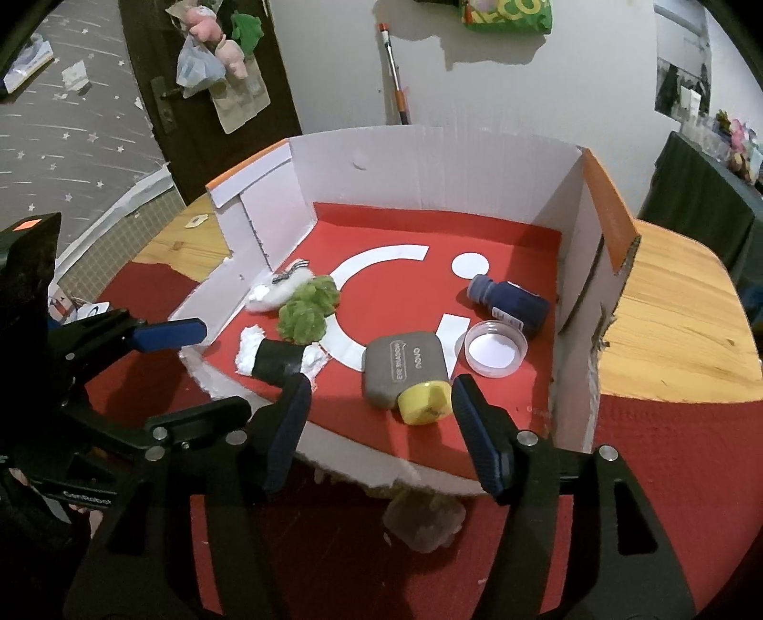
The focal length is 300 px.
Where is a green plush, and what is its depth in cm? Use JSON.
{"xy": [303, 324], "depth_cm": 20.0}
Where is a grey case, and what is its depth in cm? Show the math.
Pixel: (398, 362)
Edge pixels: (362, 378), (444, 360)
Apparent size = √((444 - 362)² + (378 - 360)²) = 84 px
Real size ≈ 5.0 cm
Distance from the camera = focal length · real size / apparent size = 300 · 5.0 / 84 = 17.9 cm
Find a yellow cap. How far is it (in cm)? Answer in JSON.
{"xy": [422, 403], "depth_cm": 14.0}
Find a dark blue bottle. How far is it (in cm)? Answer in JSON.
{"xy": [512, 304], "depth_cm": 17.9}
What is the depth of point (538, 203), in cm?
20.7
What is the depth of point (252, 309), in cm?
23.0
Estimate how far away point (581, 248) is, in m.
0.172
